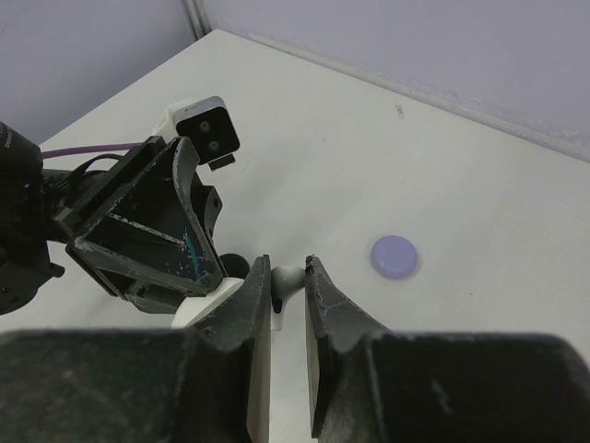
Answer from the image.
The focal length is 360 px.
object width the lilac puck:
48 mm
